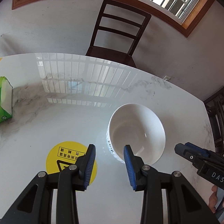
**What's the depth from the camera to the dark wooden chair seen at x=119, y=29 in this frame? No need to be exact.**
65 centimetres

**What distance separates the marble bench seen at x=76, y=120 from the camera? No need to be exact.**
21 centimetres

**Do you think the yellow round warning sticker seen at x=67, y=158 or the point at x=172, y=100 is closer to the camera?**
the yellow round warning sticker seen at x=67, y=158

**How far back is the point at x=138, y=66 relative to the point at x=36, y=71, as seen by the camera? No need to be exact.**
77 centimetres

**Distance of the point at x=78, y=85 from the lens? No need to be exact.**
25 centimetres

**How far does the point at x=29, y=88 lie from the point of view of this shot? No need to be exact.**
21 centimetres

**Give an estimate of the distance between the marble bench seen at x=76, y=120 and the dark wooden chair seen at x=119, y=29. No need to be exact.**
81 centimetres

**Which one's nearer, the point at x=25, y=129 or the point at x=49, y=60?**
the point at x=25, y=129

